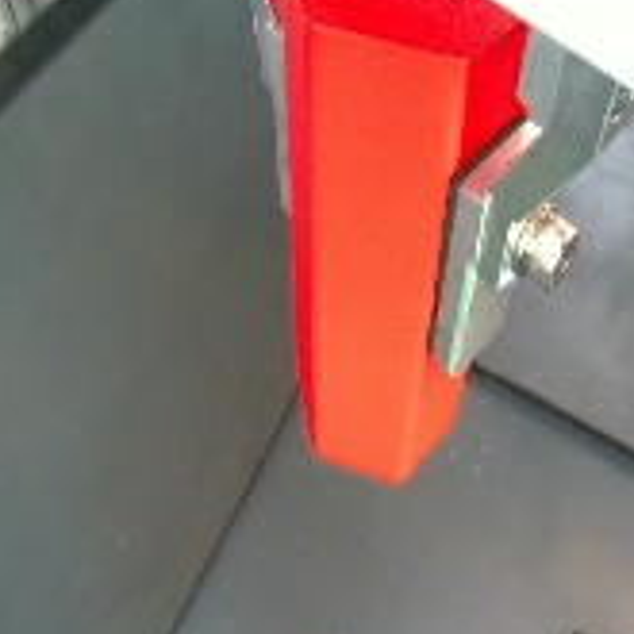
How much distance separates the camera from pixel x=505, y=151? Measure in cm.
10.8

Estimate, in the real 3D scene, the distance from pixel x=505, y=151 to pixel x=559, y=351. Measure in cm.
33.1

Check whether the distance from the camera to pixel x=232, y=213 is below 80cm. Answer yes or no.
Yes.

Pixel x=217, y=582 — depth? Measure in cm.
36.6

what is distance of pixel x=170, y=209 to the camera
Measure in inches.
14.4

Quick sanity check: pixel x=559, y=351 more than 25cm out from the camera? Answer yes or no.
Yes.

